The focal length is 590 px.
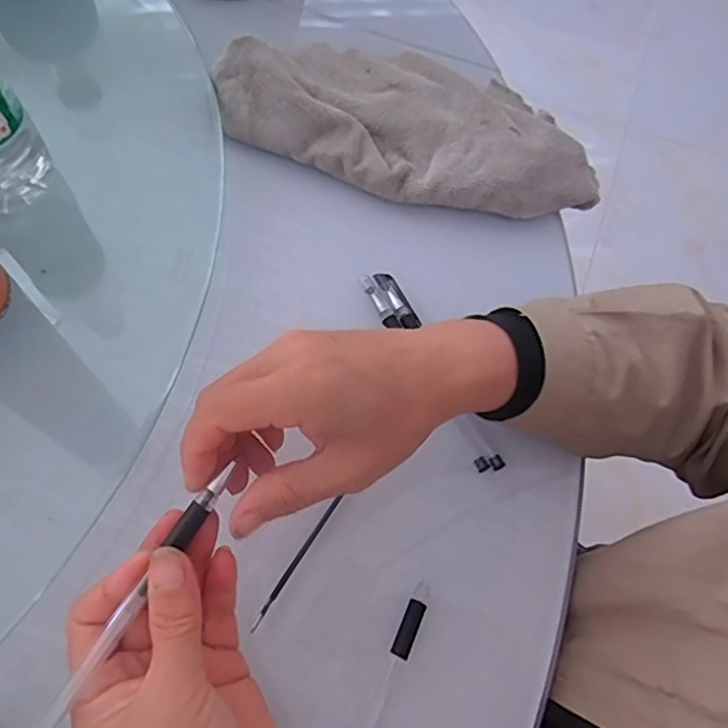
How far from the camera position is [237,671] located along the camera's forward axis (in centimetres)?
26.8

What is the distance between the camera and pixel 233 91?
42.8cm

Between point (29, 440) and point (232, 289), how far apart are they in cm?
23.2

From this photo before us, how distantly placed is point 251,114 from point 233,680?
367mm

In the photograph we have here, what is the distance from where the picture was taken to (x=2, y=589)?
1.518 ft

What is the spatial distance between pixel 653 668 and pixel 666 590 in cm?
3.7

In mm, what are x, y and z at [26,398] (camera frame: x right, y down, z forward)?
(-275, 28, 462)

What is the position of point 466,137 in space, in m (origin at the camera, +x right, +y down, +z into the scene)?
(0.076, -0.170, 0.434)

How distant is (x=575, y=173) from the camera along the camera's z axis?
43.8 centimetres

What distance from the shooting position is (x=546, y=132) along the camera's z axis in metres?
0.434

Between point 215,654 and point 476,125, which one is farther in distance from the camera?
point 476,125

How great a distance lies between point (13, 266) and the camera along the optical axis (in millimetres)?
422

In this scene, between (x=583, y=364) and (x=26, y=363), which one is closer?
(x=583, y=364)

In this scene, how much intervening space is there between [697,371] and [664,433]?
0.123ft

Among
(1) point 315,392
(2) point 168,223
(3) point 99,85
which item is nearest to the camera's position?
(1) point 315,392

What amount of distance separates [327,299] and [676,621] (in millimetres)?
261

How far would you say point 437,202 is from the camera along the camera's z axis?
42.6cm

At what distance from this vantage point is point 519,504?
0.349 metres

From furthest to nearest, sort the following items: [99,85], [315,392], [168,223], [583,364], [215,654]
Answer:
1. [99,85]
2. [168,223]
3. [583,364]
4. [215,654]
5. [315,392]

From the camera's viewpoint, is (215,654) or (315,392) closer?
(315,392)

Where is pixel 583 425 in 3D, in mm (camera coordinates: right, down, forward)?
(115, 32, 321)

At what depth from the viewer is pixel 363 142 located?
0.430 meters

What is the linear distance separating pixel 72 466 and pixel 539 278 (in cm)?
41.5
